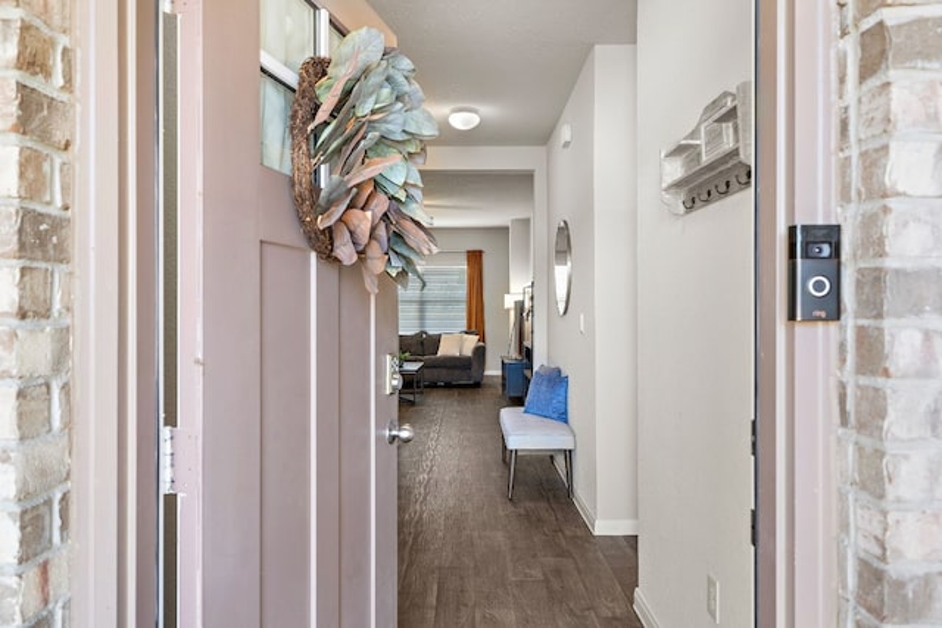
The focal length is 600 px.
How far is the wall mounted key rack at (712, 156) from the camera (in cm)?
157.7
